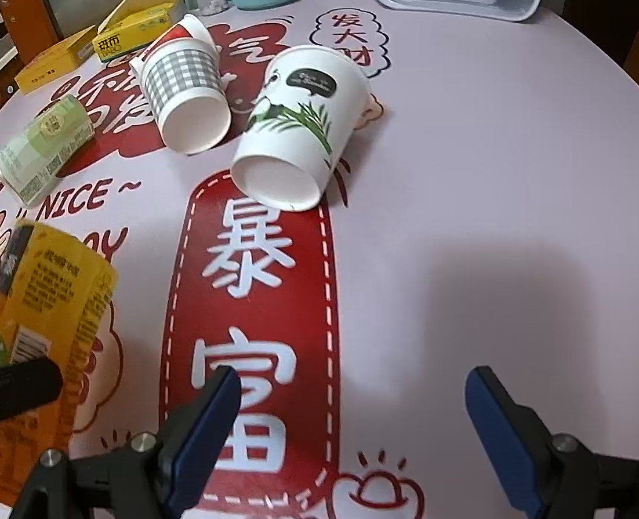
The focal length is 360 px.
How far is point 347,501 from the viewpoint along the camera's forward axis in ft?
0.42

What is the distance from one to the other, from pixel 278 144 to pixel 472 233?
121 mm

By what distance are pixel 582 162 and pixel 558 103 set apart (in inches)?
3.50

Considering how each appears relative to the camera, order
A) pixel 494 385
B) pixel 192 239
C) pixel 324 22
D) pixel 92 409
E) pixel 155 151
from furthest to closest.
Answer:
pixel 324 22
pixel 155 151
pixel 192 239
pixel 92 409
pixel 494 385

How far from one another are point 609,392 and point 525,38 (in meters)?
0.45

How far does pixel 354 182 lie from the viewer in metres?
0.22

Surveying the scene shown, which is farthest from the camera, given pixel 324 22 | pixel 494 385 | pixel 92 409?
pixel 324 22

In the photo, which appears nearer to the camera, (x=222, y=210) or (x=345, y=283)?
(x=345, y=283)

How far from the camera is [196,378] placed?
0.546ft

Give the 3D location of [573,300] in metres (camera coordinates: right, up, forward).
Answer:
(0.146, -0.022, 0.166)

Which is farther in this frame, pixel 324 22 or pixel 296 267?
pixel 324 22

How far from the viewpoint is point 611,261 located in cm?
17.5

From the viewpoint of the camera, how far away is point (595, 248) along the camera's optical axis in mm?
181

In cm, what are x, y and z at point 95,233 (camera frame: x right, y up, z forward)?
(-16.9, 2.1, 22.7)

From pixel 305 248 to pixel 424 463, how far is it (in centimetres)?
12.9

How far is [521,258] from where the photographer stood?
0.602ft

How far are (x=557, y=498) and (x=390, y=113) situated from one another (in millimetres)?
269

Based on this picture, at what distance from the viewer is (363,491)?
0.13 meters

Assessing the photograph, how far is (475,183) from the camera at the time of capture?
216 millimetres

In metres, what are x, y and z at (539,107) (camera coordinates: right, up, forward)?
(0.200, 0.145, 0.261)

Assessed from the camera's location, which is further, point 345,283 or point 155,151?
point 155,151

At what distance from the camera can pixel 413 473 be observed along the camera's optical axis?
13.3cm

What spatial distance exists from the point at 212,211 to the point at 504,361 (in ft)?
0.63
